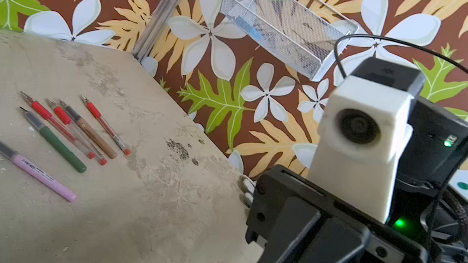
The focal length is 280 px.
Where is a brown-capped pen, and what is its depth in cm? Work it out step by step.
Location: (78, 118)
Opposite edges: (59, 101), (115, 157)
Size in pixels = √((115 - 59)² + (157 - 101)²) = 79 px
Actual size ≈ 12.2 cm
Distance from the camera = focal length · actual size / size in pixels = 280 · 12.2 / 79 = 43.2 cm
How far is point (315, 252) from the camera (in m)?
0.139
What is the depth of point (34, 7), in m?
0.548
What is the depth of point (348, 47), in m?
0.642
